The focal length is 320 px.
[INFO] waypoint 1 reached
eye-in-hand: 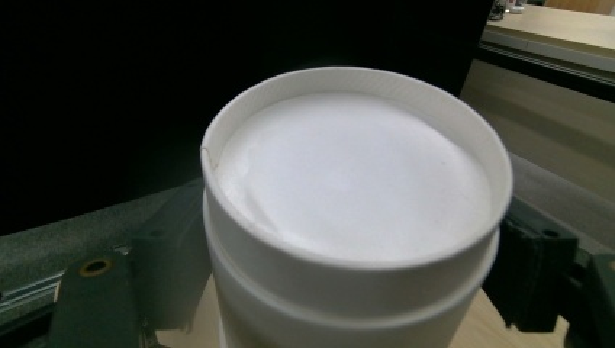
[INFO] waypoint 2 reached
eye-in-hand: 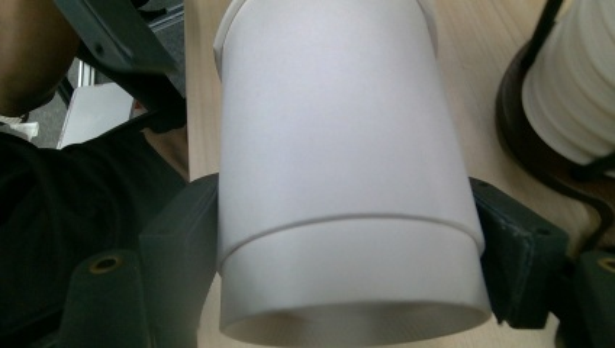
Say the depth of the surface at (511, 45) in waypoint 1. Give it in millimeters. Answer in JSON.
{"answer_mm": 1197}
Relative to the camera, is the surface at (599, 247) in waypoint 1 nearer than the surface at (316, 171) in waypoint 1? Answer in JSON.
{"answer": false}
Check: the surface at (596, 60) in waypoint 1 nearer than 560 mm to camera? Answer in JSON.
{"answer": false}
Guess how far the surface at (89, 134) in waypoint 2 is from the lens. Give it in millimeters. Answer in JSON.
{"answer_mm": 862}
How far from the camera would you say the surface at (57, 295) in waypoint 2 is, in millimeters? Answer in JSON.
{"answer_mm": 227}
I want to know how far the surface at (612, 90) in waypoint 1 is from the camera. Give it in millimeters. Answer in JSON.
{"answer_mm": 760}
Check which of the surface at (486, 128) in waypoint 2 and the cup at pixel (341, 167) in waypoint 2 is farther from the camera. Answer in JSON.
{"answer": "surface at (486, 128) in waypoint 2"}
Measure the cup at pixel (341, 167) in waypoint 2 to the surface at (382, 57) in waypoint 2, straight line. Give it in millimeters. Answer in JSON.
{"answer_mm": 31}
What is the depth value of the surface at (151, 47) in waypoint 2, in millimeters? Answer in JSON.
{"answer_mm": 106}
